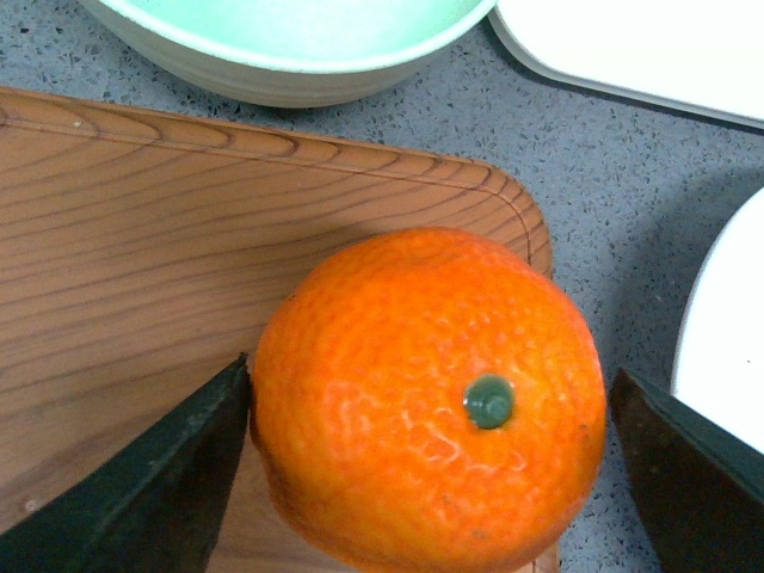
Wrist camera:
Input: what's the forward distance to the plate near <712, 387> from the fingertips along the approach axis
Round it.
Output: 5 cm
Input: up or down, gripper frame, gripper line to the plate near <712, 387>, how far
Round it.
Output: 5 cm down
Input: The plate near <712, 387>, left or right of the fingertips, and how much? Round it.
Output: 11 cm right
Input: In 3D, how far are the fingertips from the orange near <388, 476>? Round it.
Output: 3 cm
